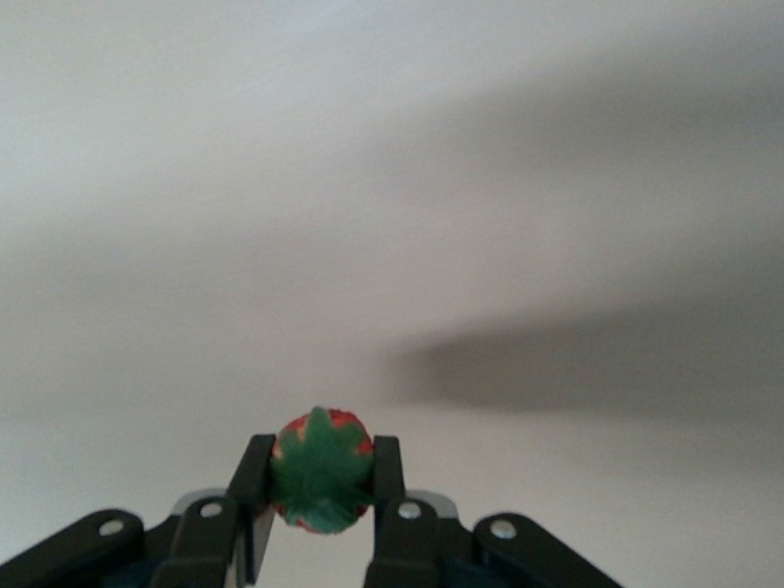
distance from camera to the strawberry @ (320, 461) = 14 centimetres
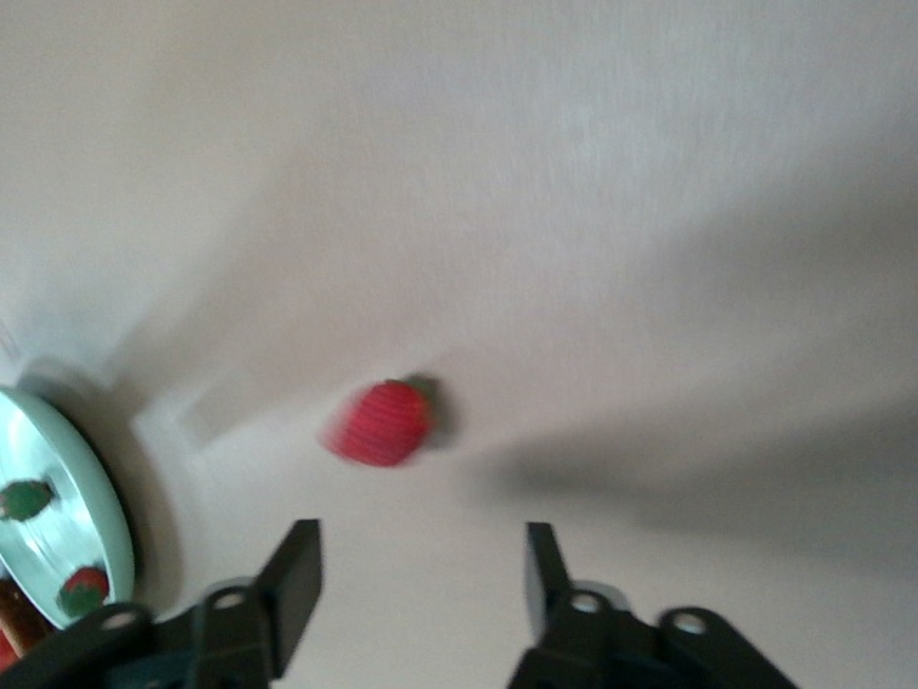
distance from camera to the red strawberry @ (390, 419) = 20 centimetres
